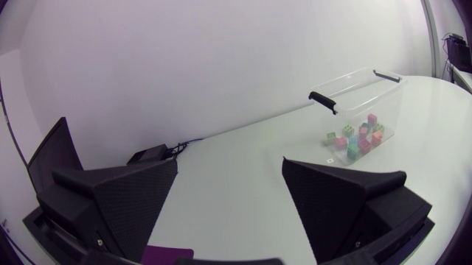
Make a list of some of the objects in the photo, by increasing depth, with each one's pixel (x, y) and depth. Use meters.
- colorful small cube: [372, 118], 0.274 m
- colorful small cube: [363, 132], 0.290 m
- colorful small cube: [352, 139], 0.302 m
- colorful small cube: [365, 146], 0.317 m
- colorful small cube: [353, 151], 0.325 m
- colorful small cube: [341, 143], 0.403 m
- colorful small cube: [331, 137], 0.435 m
- black cable: [173, 152], 0.797 m

